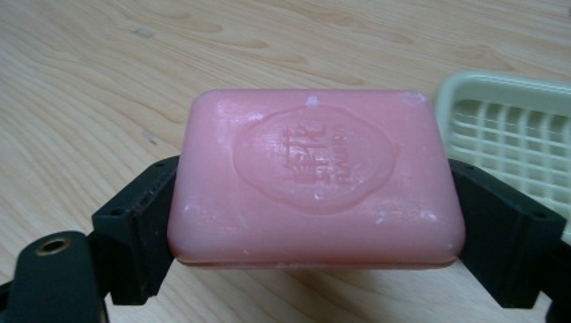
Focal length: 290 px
> Width of the pink soap bar please. (Unit: centimeters)
Approximately 4.8 cm.
> Whats the length of the pink soap bar
(Unit: centimeters)
About 7.1 cm.
